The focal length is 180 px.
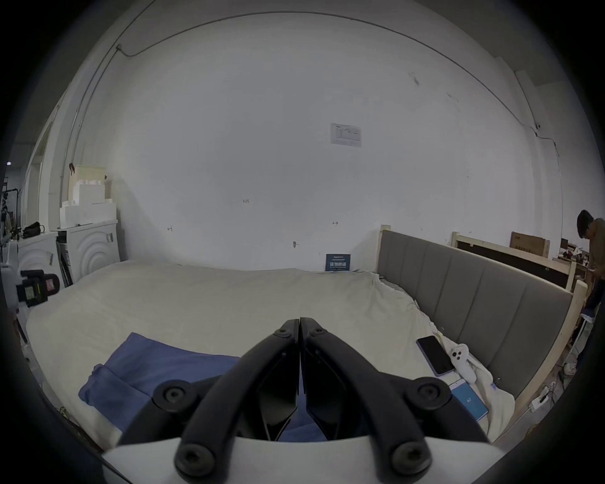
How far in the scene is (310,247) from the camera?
1217 mm

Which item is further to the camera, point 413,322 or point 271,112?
point 271,112

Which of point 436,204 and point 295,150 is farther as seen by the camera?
point 436,204

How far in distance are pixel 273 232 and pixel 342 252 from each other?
1.626 feet

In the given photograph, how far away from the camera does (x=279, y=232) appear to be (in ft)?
3.90

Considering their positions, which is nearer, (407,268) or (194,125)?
(407,268)

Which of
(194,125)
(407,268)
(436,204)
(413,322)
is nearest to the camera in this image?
(413,322)

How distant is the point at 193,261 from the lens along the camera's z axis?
119.8 cm

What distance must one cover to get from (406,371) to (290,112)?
1487mm

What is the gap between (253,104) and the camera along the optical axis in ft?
3.32

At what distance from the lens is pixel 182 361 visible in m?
0.35

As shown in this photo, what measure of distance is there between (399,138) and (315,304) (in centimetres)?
131.9

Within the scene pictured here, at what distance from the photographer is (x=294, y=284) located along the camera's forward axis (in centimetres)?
95.8

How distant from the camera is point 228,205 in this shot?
3.741 ft

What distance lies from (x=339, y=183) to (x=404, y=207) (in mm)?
531

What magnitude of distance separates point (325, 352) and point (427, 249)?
30.63 inches

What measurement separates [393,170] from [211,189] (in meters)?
1.31

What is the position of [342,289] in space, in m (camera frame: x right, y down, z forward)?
(0.206, 0.242, 0.891)

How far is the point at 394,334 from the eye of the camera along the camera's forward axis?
1.676 ft

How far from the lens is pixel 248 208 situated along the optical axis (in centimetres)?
115.1

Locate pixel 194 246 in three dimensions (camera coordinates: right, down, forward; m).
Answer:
(-0.805, 0.030, 1.179)

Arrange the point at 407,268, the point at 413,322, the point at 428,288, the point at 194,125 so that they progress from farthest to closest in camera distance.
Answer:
1. the point at 194,125
2. the point at 407,268
3. the point at 428,288
4. the point at 413,322

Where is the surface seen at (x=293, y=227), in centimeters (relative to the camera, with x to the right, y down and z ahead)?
(-5.9, -10.1, 118.8)
